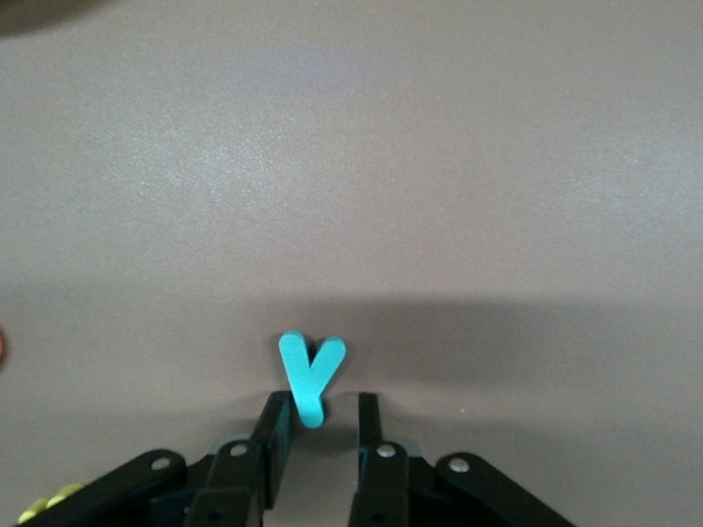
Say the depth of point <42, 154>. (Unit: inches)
6.0 in

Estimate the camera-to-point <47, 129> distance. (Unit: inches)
6.0 in

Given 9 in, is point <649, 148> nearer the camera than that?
Yes

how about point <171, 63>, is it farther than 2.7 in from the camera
Yes

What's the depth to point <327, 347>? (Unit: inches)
6.0 in

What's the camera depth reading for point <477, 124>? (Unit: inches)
6.2 in

